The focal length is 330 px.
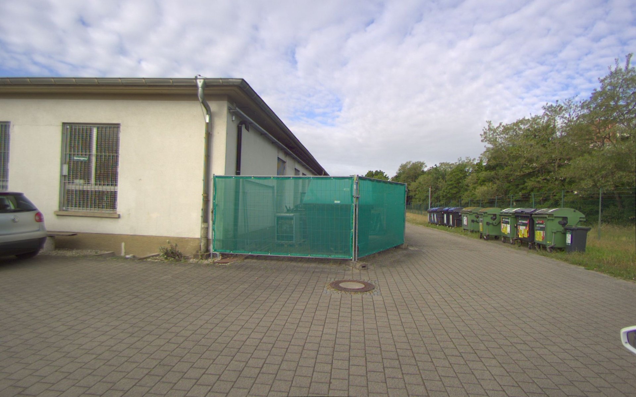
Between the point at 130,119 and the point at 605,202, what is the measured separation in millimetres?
42415

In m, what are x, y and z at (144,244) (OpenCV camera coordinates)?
(-4.43, 1.07, 8.24)

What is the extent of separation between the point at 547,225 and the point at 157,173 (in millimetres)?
11569

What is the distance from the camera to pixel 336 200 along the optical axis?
302 inches

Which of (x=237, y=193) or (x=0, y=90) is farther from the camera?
(x=0, y=90)

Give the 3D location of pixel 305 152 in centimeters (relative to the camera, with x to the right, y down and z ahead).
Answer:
(-82, -255, 1774)

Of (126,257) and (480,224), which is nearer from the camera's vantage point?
(126,257)

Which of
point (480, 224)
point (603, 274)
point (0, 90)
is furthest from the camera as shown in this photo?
point (480, 224)

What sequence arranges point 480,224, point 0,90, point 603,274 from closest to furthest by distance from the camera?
1. point 603,274
2. point 0,90
3. point 480,224

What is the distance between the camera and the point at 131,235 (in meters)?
8.27

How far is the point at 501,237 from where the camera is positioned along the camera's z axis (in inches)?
543

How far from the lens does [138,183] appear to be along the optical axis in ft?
27.0

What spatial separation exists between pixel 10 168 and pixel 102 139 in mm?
2620

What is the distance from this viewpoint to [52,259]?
712cm

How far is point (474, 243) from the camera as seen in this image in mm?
11957

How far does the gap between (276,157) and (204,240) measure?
6335 mm

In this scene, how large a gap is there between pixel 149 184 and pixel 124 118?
1.76 metres

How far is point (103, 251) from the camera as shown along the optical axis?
8165 mm

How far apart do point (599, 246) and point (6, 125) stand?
1787 cm

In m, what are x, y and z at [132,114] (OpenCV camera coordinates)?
(-4.75, -2.11, 8.26)

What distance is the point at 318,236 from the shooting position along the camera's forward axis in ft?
28.7

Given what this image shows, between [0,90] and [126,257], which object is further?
[0,90]

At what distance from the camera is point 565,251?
954 centimetres
